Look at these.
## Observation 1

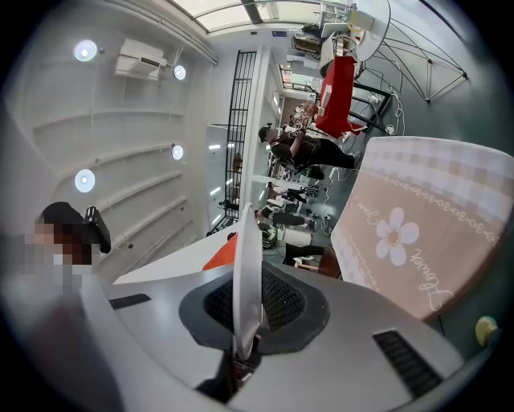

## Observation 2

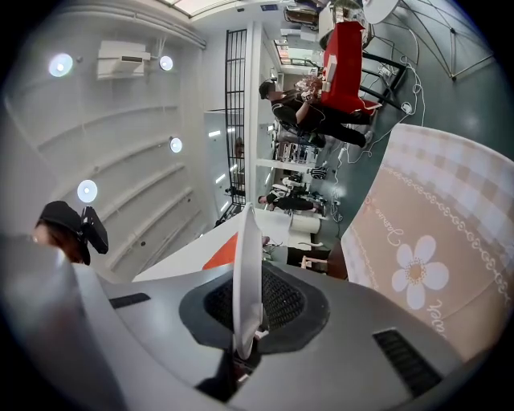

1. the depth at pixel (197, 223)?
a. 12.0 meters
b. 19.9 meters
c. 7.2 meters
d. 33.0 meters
c
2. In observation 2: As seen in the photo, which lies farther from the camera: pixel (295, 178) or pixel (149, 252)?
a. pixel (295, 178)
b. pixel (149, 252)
a
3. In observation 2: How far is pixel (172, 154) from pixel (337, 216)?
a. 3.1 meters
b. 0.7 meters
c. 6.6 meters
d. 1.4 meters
c
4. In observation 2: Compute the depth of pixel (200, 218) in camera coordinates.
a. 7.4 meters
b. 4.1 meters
a
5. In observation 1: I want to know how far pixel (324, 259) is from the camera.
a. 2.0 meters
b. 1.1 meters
b
